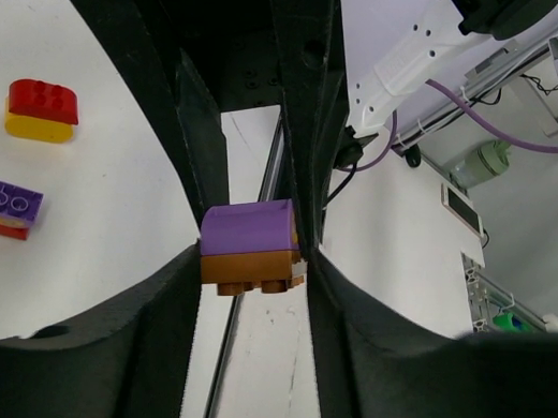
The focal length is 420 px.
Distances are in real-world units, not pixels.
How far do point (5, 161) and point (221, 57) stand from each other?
34.3cm

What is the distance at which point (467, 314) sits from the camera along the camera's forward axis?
2.735 ft

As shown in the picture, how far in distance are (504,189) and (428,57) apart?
899 millimetres

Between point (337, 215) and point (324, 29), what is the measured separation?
601 mm

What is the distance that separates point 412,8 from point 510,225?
866mm

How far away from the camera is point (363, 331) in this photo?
0.077 meters

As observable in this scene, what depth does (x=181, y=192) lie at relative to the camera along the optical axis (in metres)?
0.524

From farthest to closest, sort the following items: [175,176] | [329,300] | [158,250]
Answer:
[175,176] > [158,250] > [329,300]

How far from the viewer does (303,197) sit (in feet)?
0.495

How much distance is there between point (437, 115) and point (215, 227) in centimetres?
84.2

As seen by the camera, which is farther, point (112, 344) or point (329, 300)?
point (329, 300)

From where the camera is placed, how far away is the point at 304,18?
123mm

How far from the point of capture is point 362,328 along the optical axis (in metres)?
0.079

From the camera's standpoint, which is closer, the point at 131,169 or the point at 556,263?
the point at 131,169

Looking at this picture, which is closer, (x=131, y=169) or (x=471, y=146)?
(x=131, y=169)

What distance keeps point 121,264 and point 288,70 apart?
0.357 m

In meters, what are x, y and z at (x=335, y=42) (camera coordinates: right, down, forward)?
(0.021, -0.061, 0.153)

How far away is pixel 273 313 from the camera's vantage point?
0.523 metres

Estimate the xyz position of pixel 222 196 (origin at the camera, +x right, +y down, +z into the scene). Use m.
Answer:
(-0.024, -0.005, 0.179)

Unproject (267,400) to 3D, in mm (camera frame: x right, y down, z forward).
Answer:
(-13, 212, 465)

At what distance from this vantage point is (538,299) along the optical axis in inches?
63.51

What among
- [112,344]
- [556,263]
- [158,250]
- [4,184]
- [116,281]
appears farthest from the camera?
[556,263]

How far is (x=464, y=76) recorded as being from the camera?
32.57 inches
